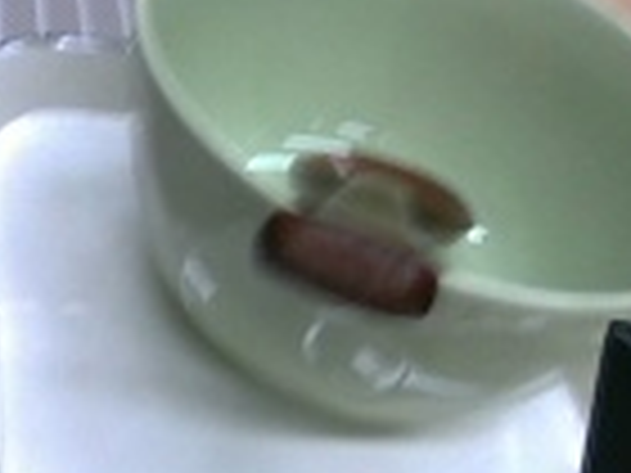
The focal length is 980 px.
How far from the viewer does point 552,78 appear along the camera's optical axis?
0.242m

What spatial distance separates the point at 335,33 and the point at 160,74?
8.8 cm

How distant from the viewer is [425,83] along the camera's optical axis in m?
0.252

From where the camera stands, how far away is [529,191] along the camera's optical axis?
24.6cm

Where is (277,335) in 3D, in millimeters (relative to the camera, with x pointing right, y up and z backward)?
(-7, -18, -180)

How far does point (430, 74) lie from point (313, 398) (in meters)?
0.095

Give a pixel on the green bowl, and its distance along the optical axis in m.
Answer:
(443, 186), 0.253 m

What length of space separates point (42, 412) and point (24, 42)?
0.330 feet

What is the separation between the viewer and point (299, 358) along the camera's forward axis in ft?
0.600

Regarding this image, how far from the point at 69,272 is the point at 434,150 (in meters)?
0.099

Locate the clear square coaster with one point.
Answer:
(150, 470)

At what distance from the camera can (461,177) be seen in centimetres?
25.6

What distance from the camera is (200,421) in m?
0.196

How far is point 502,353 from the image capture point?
16.7cm

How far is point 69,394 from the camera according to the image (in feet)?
0.626

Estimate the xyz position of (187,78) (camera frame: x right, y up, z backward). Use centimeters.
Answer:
(-2.8, 3.4, -21.6)
